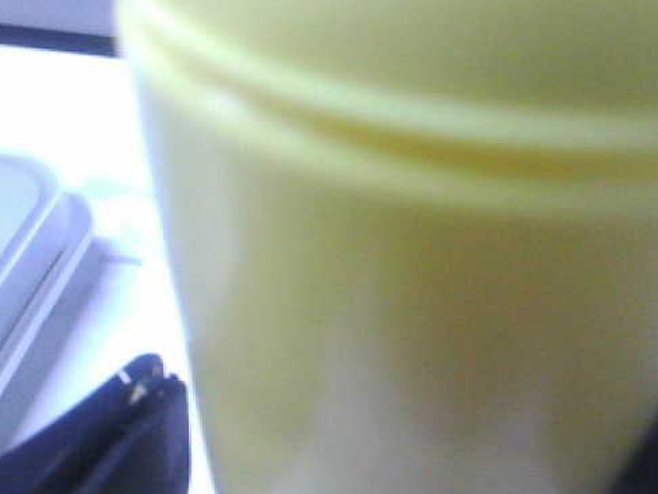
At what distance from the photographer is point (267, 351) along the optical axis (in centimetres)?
10.2

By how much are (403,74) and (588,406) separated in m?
0.070

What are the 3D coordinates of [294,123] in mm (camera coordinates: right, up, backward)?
(-7, 24, -130)

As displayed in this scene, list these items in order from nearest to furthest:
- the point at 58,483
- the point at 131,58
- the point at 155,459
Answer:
the point at 58,483
the point at 155,459
the point at 131,58

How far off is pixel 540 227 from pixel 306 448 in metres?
0.048

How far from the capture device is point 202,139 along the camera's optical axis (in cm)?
13.7

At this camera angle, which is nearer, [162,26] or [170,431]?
[170,431]

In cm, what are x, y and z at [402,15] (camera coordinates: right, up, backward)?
(1.5, 4.6, -13.1)

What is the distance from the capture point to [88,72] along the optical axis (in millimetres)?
330

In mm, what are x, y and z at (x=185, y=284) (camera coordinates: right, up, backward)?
(-28, -7, -133)

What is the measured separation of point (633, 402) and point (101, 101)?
27.8cm

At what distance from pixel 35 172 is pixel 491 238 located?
161mm

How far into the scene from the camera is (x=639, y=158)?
137 mm

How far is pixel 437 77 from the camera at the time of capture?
13.0cm

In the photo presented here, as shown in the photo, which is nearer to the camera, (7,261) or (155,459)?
(155,459)

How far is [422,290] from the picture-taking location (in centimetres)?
9.1

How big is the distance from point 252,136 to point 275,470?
0.060 m

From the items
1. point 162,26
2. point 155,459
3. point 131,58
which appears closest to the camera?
point 155,459

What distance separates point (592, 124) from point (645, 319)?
42 millimetres

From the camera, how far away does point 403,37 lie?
0.131 metres

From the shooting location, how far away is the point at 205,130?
139 mm

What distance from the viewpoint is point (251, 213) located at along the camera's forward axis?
11.4 centimetres
